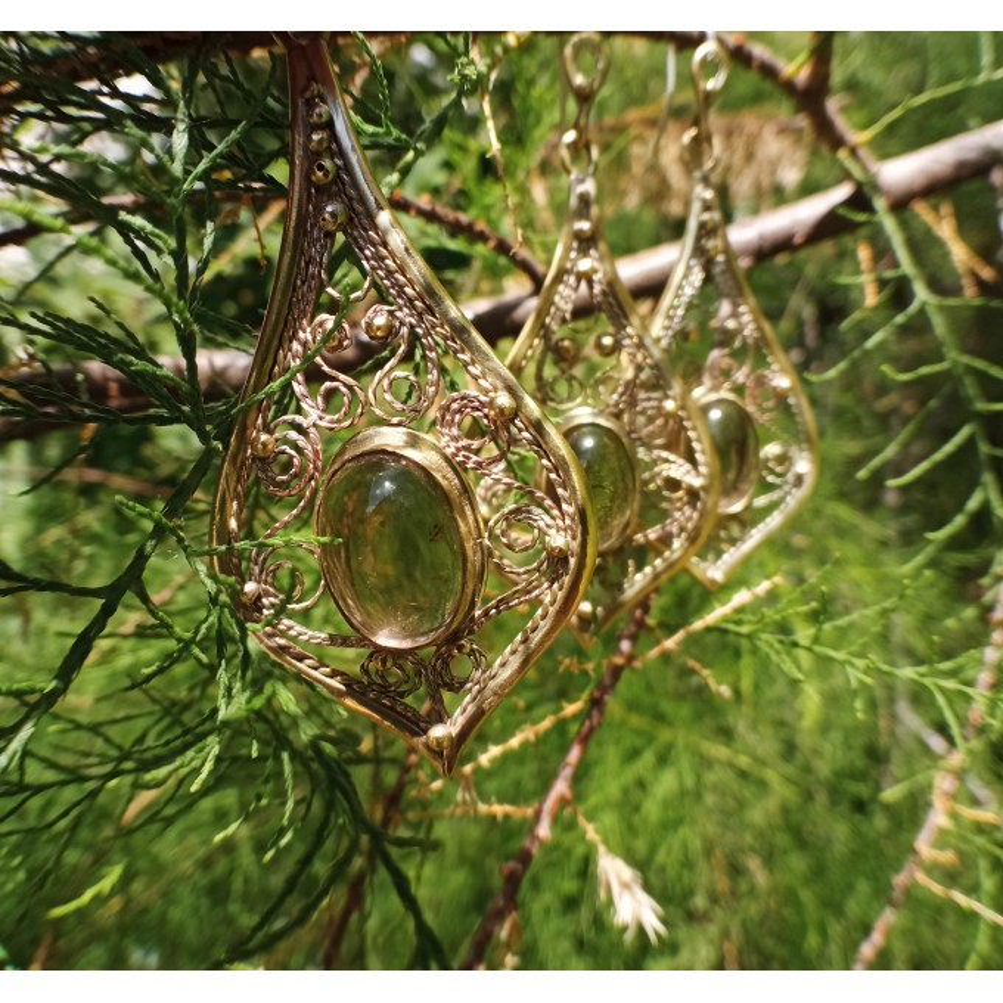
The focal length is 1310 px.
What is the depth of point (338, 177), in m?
0.09
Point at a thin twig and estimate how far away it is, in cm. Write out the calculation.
Pixel: (555, 791)
Edge pixels: (469, 968), (649, 599)
Apparent span = sqrt((649 - 469)**2 + (968 - 599)**2) = 411 px
Physical span ~ 3.8 cm
Distance from the camera = focal length * physical span / apparent span = 1310 * 3.8 / 411 = 12.1 cm
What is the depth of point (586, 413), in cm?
11.8
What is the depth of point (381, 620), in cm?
9.1
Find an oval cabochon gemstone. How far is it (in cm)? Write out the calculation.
Pixel: (396, 549)
Edge pixels: (365, 453), (425, 643)
Apparent span = sqrt((425 - 365)**2 + (643 - 453)**2) = 199 px
Physical span ~ 1.4 cm
Distance from the camera = focal length * physical span / apparent span = 1310 * 1.4 / 199 = 9.2 cm
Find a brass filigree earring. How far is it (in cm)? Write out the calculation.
Pixel: (390, 466)
Edge pixels: (289, 36), (455, 761)
Apparent span = sqrt((455 - 289)**2 + (761 - 36)**2) = 744 px
Physical span ~ 5.1 cm
Distance from the camera = focal length * physical span / apparent span = 1310 * 5.1 / 744 = 9.0 cm
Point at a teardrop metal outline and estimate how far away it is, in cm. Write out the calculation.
Pixel: (460, 342)
Edge pixels: (289, 36), (449, 773)
Apparent span = sqrt((449 - 289)**2 + (773 - 36)**2) = 754 px
Physical span ~ 5.2 cm
Distance from the camera = focal length * physical span / apparent span = 1310 * 5.2 / 754 = 9.0 cm
